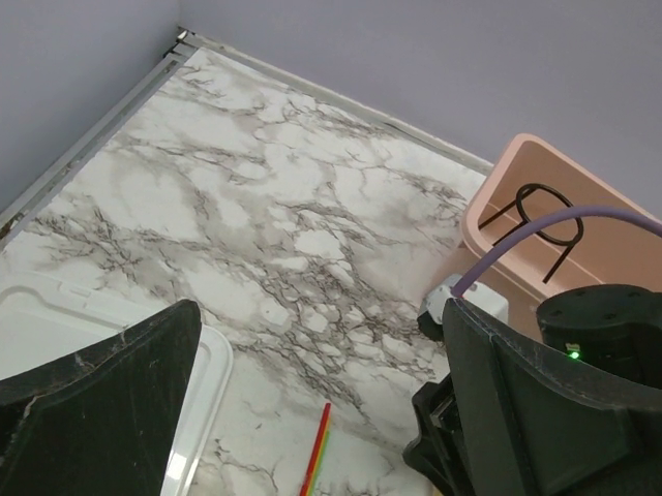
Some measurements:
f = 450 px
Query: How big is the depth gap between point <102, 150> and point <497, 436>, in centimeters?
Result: 40.2
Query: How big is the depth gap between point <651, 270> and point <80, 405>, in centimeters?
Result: 43.4
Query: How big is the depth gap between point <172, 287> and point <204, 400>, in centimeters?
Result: 6.2
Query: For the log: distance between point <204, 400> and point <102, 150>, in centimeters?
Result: 30.5
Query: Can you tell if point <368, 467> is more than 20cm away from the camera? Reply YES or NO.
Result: YES
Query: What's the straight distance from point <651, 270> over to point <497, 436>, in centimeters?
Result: 53.8
